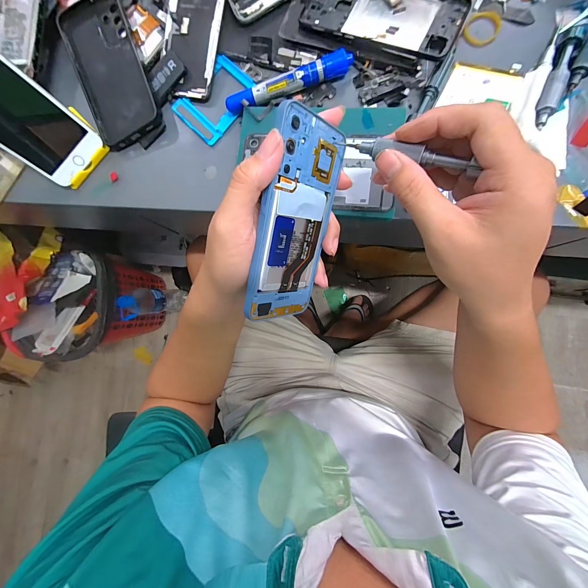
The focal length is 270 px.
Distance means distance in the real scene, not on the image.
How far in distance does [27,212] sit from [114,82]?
2.055 feet

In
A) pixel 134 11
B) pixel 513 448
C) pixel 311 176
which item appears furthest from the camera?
pixel 134 11

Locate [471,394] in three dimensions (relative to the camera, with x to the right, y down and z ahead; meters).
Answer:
(0.213, 0.120, 0.329)

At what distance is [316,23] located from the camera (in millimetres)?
287

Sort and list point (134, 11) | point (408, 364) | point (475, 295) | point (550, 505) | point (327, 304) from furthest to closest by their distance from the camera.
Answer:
1. point (327, 304)
2. point (408, 364)
3. point (134, 11)
4. point (550, 505)
5. point (475, 295)

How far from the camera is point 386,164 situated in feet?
0.630

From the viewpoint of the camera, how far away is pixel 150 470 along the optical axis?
0.791ft

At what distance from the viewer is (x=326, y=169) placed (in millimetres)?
226

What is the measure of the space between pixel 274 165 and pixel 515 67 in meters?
0.265

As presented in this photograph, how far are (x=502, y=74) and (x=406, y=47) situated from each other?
3.69 inches

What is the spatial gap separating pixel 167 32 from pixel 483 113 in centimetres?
35.5

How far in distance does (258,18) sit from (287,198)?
254 mm

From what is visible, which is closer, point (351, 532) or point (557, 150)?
point (351, 532)

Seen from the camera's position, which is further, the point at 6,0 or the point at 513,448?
the point at 6,0

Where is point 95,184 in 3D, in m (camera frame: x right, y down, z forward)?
(-0.245, -0.134, 0.339)

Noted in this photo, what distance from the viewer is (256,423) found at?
0.397 meters

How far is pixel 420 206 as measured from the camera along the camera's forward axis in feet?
0.595

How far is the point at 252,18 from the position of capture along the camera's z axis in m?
0.302

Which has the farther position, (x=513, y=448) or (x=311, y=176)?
(x=513, y=448)

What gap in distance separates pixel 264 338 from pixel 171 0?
47.6 cm

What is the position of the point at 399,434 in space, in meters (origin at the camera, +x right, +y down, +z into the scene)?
(0.147, 0.197, 0.385)

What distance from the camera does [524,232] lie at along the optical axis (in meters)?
0.162

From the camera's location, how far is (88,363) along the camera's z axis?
1.135m
